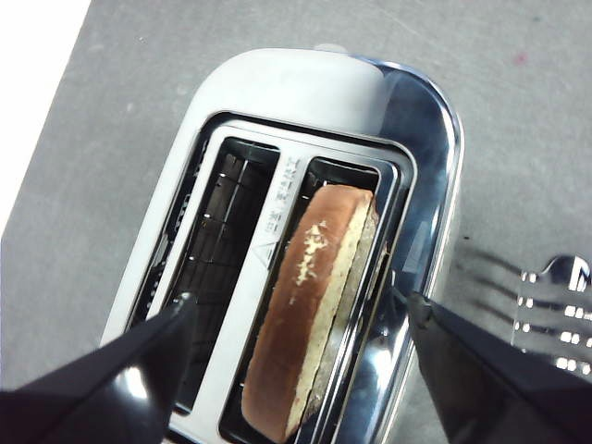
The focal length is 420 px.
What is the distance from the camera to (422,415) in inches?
13.28

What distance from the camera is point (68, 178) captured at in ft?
1.689

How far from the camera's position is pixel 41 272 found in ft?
1.655

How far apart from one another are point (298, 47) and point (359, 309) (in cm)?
33.9

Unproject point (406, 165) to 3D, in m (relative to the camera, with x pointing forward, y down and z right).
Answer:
(0.194, -0.027, 0.048)

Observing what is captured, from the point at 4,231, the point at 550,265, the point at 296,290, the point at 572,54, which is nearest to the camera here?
the point at 296,290

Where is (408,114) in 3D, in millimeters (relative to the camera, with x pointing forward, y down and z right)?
(198, -51, 49)

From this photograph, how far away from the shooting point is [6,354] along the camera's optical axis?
50.2cm

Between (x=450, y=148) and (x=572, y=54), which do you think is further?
(x=572, y=54)

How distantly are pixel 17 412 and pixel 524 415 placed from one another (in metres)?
0.084

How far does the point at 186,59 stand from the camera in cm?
48.7

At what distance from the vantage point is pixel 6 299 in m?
0.517

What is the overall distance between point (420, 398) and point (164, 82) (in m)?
0.426

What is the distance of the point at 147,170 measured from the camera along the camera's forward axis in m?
0.476

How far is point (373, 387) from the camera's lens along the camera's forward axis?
0.590 ft

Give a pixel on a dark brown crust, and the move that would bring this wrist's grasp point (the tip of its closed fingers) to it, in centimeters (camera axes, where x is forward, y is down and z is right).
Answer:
(310,310), offset (1.1, 0.3, 0.3)

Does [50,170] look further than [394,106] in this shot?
Yes

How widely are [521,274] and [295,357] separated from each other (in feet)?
0.837
